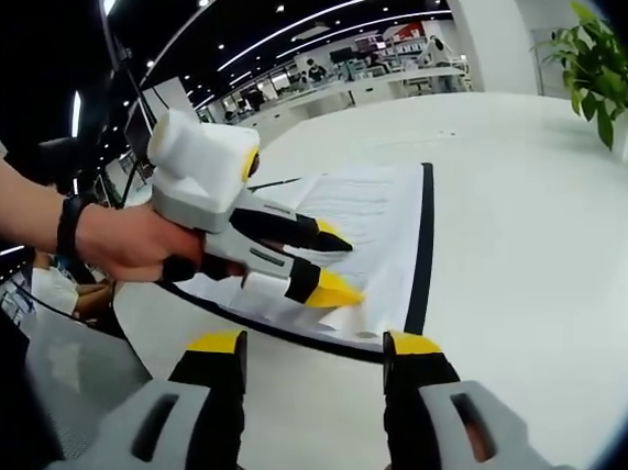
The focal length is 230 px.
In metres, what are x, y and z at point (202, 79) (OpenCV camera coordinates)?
(-2.662, -3.763, 4.213)

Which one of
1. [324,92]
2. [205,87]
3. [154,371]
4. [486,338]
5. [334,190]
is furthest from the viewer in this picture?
[205,87]

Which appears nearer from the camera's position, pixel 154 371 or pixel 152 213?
pixel 152 213

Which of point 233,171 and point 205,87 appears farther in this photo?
point 205,87

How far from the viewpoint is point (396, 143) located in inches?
17.93

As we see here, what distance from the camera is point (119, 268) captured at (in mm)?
145

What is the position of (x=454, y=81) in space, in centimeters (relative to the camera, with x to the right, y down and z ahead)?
(263.2, -284.5, 302.5)

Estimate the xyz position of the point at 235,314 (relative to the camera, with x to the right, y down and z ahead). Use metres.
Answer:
(-0.089, 0.092, 0.245)

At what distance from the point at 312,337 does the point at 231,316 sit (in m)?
0.109

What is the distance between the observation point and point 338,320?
0.180 meters

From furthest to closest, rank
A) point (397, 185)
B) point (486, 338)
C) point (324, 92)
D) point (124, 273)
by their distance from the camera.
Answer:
1. point (324, 92)
2. point (397, 185)
3. point (124, 273)
4. point (486, 338)

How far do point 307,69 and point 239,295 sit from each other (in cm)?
609.2

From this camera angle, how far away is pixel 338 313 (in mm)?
184

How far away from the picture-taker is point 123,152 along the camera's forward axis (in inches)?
150.49

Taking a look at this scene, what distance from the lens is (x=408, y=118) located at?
587 millimetres

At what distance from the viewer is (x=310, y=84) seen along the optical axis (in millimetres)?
4595

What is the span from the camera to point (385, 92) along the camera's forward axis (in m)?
1.889

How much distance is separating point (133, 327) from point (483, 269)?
1.667 feet

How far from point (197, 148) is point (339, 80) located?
5.809 m

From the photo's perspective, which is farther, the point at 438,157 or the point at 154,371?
the point at 438,157

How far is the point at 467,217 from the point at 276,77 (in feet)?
19.831

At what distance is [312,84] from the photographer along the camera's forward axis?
459.0 cm

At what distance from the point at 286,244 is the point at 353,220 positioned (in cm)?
9.7
